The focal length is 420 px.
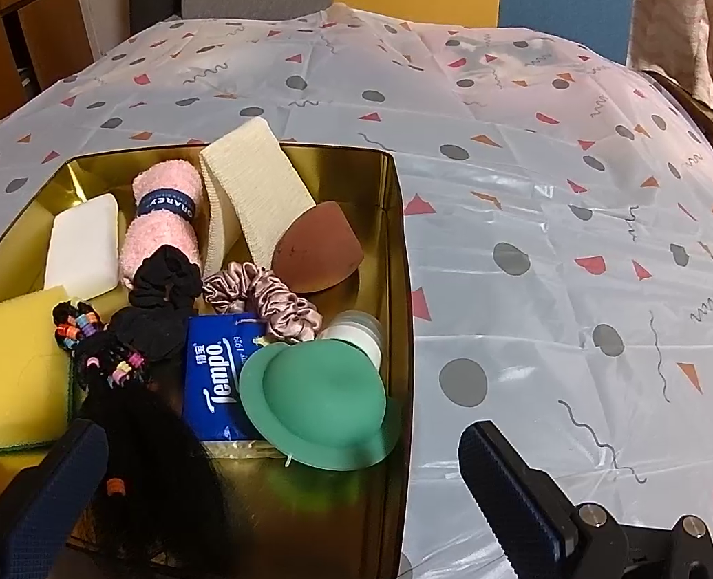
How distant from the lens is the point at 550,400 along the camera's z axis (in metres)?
0.24

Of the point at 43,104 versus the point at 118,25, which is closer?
the point at 43,104

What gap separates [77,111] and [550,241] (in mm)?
597

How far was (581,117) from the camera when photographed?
1.714ft

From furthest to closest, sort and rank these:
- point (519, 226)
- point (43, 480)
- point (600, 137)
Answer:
point (600, 137) → point (519, 226) → point (43, 480)

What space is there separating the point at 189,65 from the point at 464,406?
571 millimetres

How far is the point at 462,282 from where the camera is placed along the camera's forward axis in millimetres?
289

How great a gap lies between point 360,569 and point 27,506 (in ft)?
0.51

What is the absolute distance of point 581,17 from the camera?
0.76 m

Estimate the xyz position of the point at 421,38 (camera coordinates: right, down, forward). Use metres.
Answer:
(0.155, -0.516, 0.765)

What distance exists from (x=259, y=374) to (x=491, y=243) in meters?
0.22

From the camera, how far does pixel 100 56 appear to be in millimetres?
1130

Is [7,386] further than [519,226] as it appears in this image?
No

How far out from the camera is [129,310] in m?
0.20

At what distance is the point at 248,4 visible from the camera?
0.81m

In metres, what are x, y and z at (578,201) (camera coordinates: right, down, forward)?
(0.229, -0.088, 0.382)

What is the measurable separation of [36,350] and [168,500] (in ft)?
0.44

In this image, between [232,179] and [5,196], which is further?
[5,196]

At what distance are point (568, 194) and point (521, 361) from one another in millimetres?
224

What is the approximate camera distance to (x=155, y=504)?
12.7 cm

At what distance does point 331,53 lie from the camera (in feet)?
1.83

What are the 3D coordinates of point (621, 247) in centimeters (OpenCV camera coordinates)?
(25.7, -4.0, 34.8)

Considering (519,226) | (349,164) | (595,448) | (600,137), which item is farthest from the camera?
(600,137)
